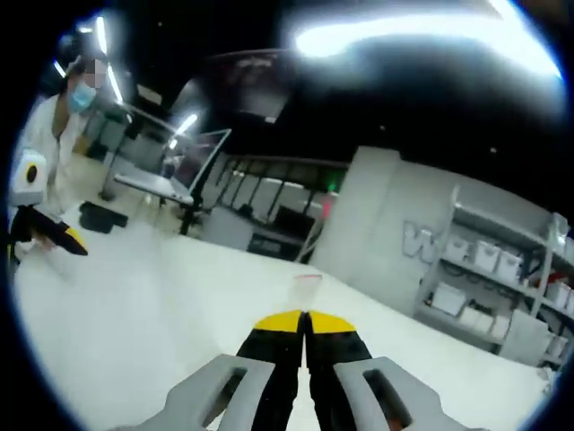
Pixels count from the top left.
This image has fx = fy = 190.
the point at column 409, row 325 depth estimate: 610 mm
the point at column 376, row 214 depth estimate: 2455 mm
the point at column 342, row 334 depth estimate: 75 mm
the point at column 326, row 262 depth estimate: 2655 mm
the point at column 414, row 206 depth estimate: 2349 mm
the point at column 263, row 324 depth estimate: 84 mm
